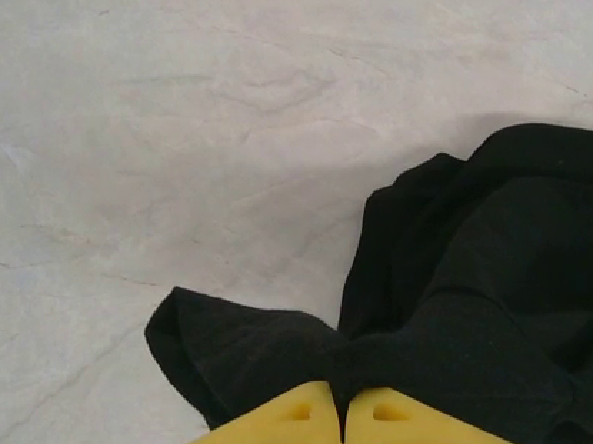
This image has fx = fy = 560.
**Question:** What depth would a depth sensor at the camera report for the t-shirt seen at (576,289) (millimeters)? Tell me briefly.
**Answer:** 334 millimetres, roughly.

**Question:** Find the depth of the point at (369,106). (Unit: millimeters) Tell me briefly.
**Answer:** 430 millimetres or so.

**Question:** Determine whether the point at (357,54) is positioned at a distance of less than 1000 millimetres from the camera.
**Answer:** yes

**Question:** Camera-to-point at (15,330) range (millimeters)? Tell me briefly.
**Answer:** Somewhere near 388 millimetres.

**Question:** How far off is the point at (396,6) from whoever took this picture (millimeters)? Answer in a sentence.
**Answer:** I'd estimate 463 millimetres.

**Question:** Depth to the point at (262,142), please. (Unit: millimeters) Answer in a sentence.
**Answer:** It's about 426 millimetres away.

